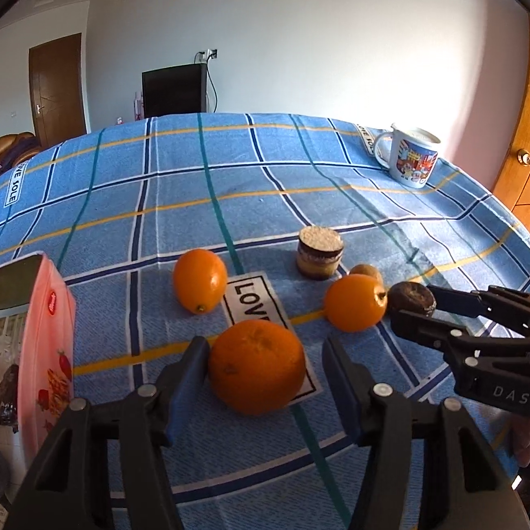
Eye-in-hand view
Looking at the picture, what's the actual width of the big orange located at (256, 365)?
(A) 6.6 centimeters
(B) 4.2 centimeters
(B)
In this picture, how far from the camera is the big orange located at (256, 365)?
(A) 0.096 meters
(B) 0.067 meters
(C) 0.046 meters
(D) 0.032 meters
(A)
